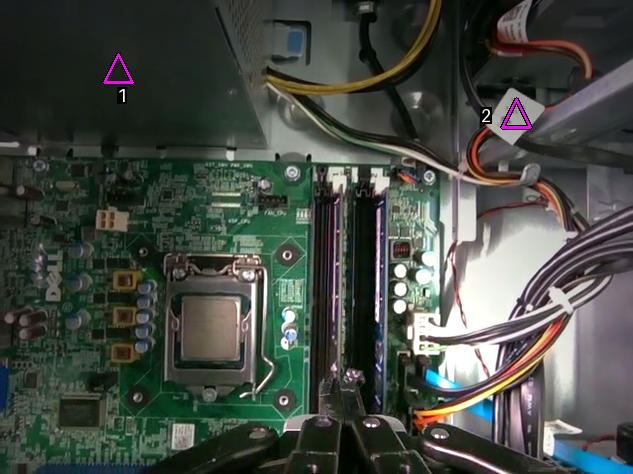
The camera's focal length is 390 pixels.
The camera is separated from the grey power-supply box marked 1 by 12.5cm.
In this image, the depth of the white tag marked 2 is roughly 13.5cm.
